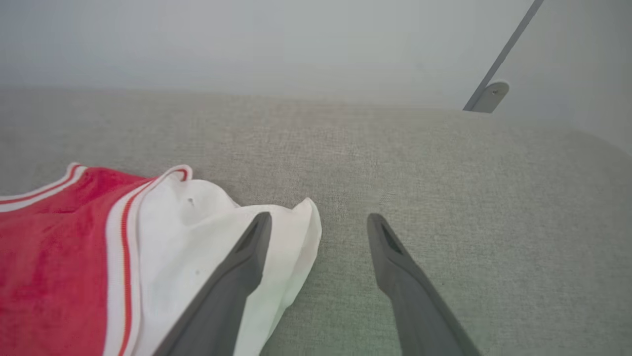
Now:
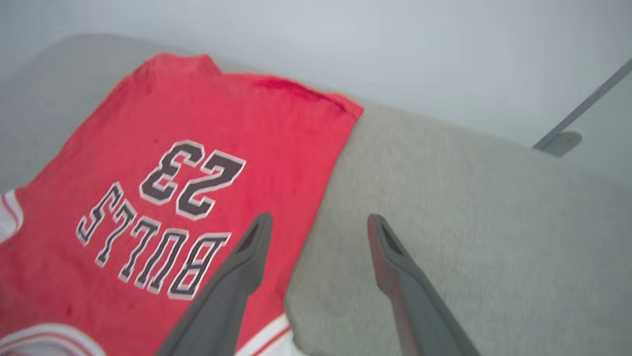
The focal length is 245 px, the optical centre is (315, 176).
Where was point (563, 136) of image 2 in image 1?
[489, 90]
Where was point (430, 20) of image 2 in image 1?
out of view
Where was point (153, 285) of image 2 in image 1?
out of view
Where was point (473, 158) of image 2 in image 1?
[405, 144]
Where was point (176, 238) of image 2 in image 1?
out of view
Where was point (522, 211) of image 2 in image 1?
[486, 200]
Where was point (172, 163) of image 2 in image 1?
out of view
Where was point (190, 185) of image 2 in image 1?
out of view
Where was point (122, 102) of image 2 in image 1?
out of view
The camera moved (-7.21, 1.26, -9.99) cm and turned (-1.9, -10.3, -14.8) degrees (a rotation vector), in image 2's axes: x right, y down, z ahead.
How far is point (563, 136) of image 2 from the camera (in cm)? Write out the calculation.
Match in image 1: (489, 90)
Lens distortion: too large to triangulate
Depth by eye ≈ 45.5 cm
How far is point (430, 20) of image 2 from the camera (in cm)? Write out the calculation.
Match in image 1: out of view, so can't triangulate
Depth by eye ≈ 34.7 cm
